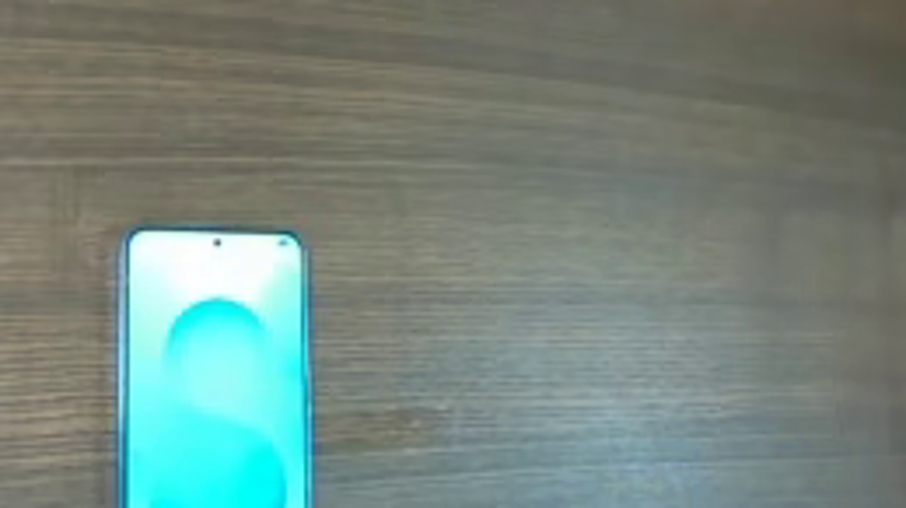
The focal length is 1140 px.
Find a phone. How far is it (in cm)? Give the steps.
Position in the image: (218, 401)
Edges: (122, 440), (308, 436)
Span in pixels = sqrt((308 - 122)**2 + (440 - 436)**2) = 186 px
Actual span ~ 6.7 cm
Depth = focal length * actual span / span in pixels = 1140 * 6.7 / 186 = 41.1 cm
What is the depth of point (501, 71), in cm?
49.9
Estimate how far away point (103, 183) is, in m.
0.410
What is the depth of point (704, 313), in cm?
52.8
